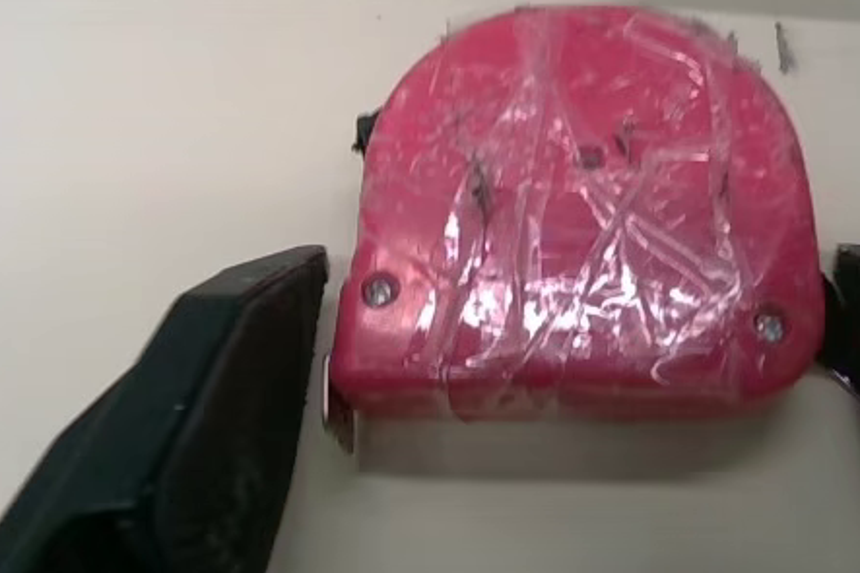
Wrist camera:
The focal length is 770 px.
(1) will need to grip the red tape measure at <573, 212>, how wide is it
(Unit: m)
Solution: 0.053 m
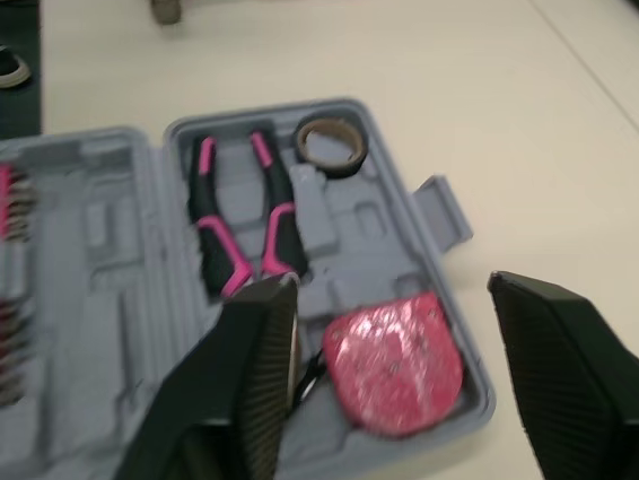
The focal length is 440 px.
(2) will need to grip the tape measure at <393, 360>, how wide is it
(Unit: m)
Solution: 0.060 m
